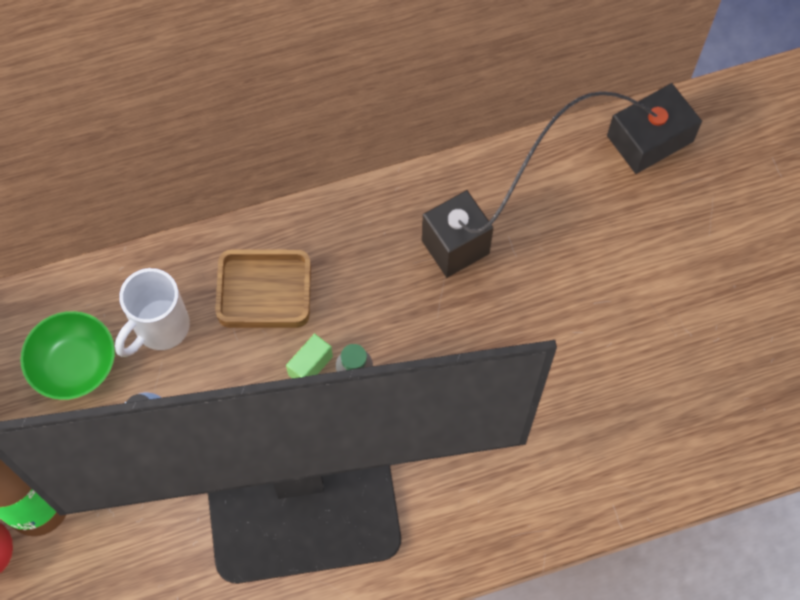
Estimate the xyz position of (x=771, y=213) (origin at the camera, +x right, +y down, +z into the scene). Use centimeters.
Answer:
(48.3, -11.2, 173.5)

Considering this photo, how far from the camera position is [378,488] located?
158.9 centimetres

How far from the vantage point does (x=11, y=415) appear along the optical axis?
1633 millimetres

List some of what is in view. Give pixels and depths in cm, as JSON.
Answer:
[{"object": "block", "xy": [310, 358], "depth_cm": 161.7}, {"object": "tray", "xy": [263, 289], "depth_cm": 169.2}]

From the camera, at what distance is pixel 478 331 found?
5.491ft

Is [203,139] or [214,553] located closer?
[214,553]

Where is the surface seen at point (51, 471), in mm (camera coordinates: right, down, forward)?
(-340, 167, 1303)

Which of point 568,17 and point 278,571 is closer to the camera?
point 278,571

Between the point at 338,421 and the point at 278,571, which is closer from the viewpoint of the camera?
the point at 338,421

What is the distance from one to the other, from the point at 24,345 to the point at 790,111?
1043mm

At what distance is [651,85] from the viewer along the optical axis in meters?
2.426

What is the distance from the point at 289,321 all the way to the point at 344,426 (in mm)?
362

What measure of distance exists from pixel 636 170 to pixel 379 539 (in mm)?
588

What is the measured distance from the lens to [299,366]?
5.292ft

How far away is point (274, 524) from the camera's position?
1.572 metres

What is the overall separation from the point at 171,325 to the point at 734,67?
32.88 inches

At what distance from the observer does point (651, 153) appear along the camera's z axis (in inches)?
67.59

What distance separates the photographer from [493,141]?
1.774 meters
